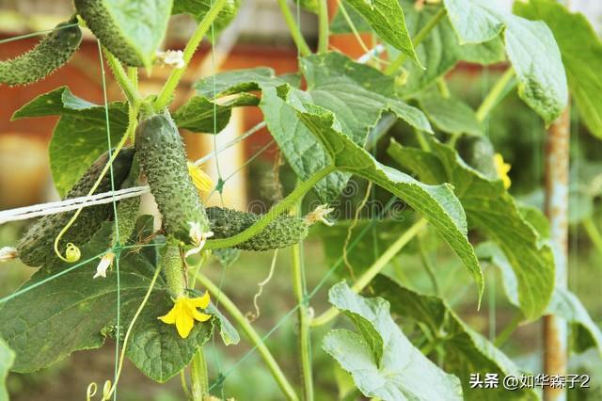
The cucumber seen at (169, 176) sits 94.1 cm from the camera.
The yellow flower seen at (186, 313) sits 101.4 cm from the camera.
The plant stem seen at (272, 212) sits 103.4 cm from the camera.
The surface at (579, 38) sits 139.1 cm from the camera.
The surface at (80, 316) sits 106.0 cm from the camera.
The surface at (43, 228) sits 100.2 cm from the camera.
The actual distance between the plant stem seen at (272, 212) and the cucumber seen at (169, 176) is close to 12.1 cm.
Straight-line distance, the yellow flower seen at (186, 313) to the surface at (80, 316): 10.3 cm.
